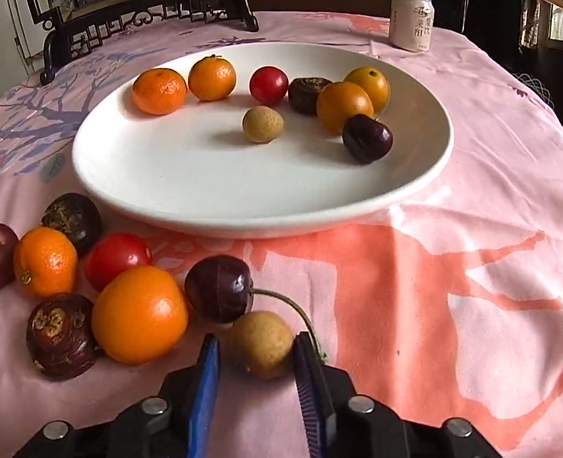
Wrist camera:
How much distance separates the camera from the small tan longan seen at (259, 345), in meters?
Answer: 0.107
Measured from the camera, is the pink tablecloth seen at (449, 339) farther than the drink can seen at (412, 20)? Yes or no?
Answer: No
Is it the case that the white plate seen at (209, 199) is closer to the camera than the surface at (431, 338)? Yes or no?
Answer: No
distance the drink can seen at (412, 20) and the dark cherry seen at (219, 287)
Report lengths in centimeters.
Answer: 46.7
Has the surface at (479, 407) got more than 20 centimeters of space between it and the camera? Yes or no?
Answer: No
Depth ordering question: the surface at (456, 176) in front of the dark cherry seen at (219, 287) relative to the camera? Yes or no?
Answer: No
